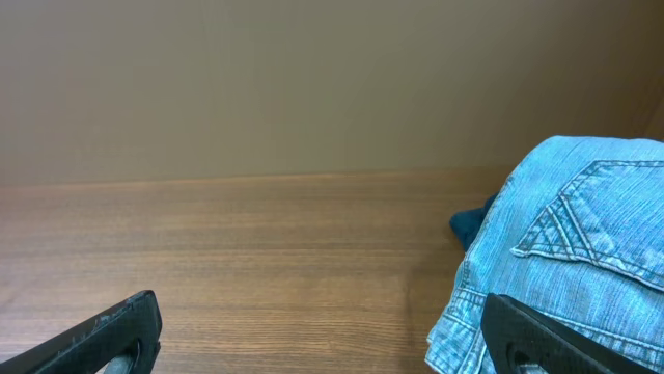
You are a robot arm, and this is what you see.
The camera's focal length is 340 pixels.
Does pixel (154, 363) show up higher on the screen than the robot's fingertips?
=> no
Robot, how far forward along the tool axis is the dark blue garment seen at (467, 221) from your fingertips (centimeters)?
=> about 29.0 cm
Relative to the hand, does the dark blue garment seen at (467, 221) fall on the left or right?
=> right
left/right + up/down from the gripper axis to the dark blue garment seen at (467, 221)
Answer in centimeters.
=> 17.0 cm to the right / 14.2 cm down
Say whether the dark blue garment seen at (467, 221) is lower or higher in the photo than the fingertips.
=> higher
